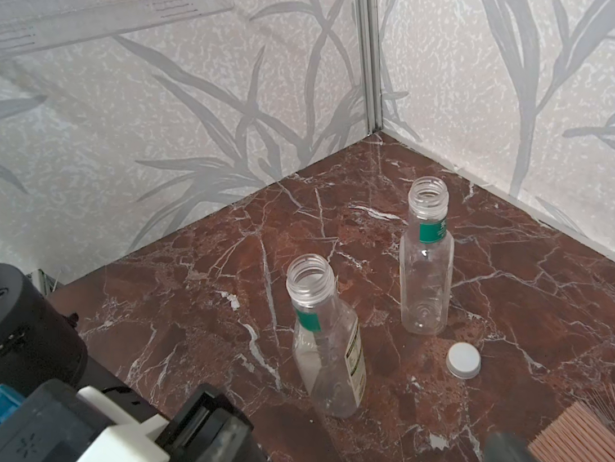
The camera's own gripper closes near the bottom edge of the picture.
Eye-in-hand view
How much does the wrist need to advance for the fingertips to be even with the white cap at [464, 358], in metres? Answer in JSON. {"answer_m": 0.286}
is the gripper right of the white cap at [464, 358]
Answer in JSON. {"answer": false}
